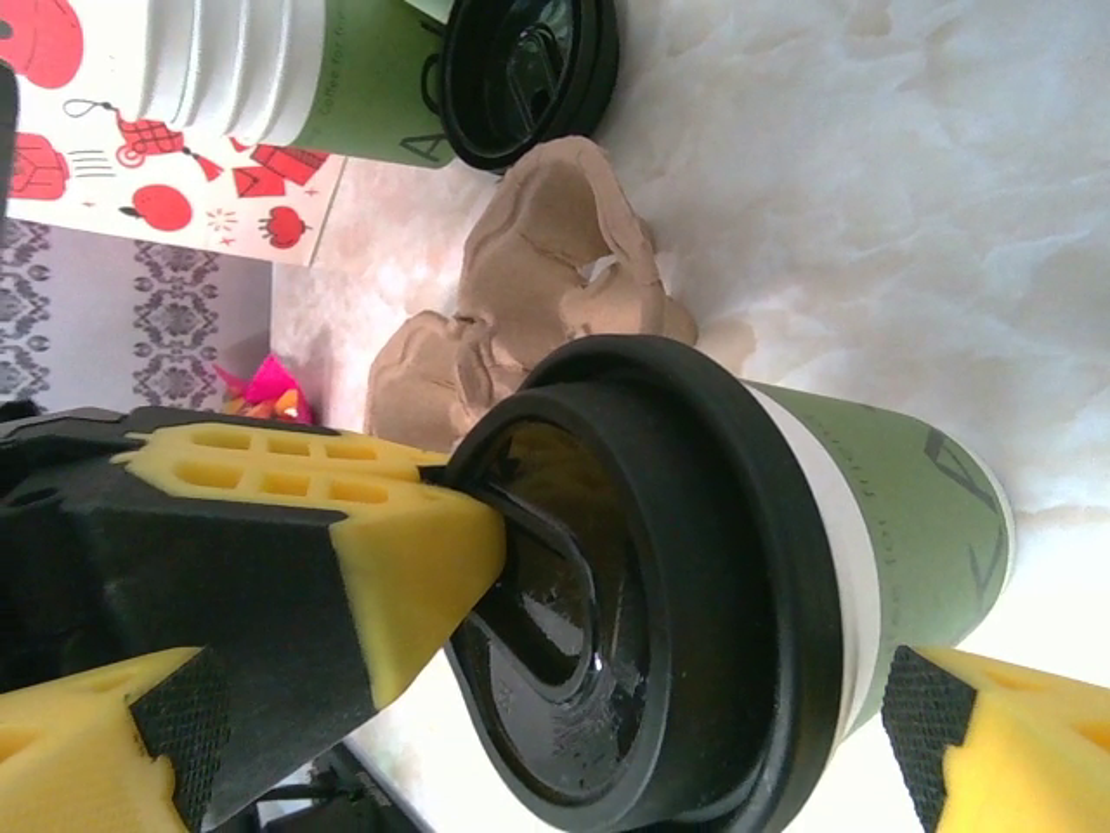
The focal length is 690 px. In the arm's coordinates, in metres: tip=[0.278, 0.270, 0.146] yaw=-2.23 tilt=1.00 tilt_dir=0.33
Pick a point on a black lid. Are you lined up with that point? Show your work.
Black lid: at (529, 65)
Spot straight below the gripper: (617, 666)
Error right in the picture ≈ -0.157 m
Error up in the picture ≈ 0.192 m
Picture right, in the arm's axes = (cos(yaw), sin(yaw)) = (cos(-2.23), sin(-2.23)) = (-0.612, -0.790)
Picture up, in the arm's axes = (-sin(yaw), cos(yaw)) = (0.790, -0.612)
Move = error right * picture right + error up * picture up = -0.157 * (-0.612, -0.790) + 0.192 * (0.790, -0.612) = (0.248, 0.007) m
New position = tip + move = (0.278, 0.270) + (0.248, 0.007) = (0.526, 0.277) m
Length of the move = sqrt(0.248^2 + 0.007^2) = 0.248 m
Lined up (within 0.02 m)? 0.248 >= 0.02, so no
